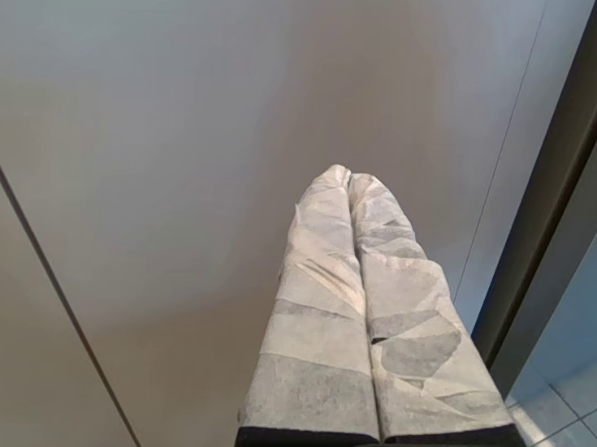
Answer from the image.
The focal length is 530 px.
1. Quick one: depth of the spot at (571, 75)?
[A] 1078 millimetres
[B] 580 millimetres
B
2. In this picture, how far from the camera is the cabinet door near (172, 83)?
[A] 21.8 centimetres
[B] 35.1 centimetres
B
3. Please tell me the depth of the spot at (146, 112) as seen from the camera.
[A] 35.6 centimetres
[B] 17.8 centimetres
A
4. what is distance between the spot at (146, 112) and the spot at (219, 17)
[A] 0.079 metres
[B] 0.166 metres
A
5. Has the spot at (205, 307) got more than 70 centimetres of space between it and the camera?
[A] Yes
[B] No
B
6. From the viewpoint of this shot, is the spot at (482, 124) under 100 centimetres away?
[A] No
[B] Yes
B
